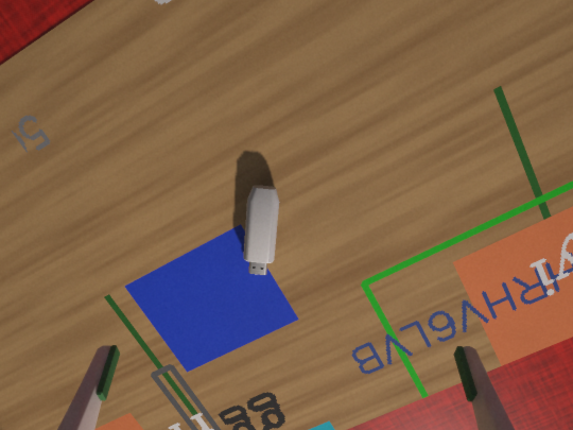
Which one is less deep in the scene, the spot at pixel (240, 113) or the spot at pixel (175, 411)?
The spot at pixel (240, 113).
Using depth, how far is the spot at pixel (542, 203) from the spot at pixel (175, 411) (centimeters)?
20.5 cm.
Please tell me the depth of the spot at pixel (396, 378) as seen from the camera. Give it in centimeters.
22.5 cm.
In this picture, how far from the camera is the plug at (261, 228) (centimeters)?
19.7 cm.
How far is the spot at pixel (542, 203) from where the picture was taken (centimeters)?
19.8 cm.
